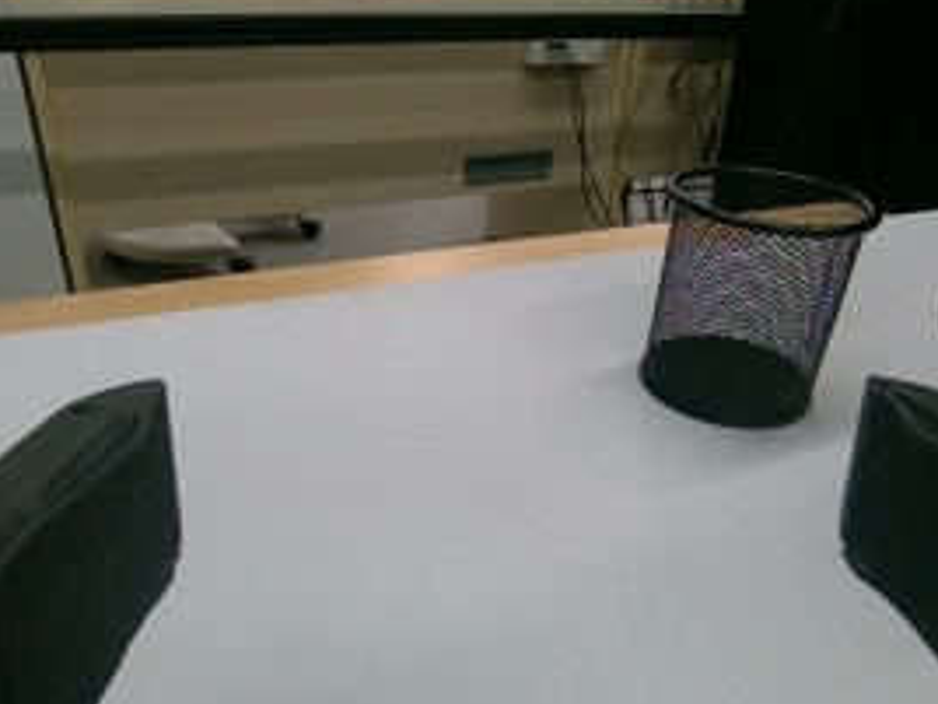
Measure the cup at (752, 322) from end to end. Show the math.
Physical span ≈ 12.5 cm
Edge pixels: (732, 423), (782, 173)
Span in the image = √((782 − 732)² + (423 − 173)²) = 255 px
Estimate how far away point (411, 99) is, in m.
1.467
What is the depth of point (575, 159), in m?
1.661
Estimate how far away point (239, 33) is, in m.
1.019
